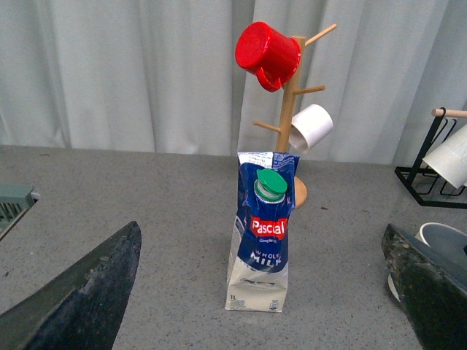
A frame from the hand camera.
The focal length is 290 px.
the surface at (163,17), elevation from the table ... 0.292 m
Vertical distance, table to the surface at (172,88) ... 0.157 m
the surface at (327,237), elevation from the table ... 0.000 m
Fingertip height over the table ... 0.275 m
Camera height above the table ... 0.349 m
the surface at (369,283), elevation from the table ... 0.000 m
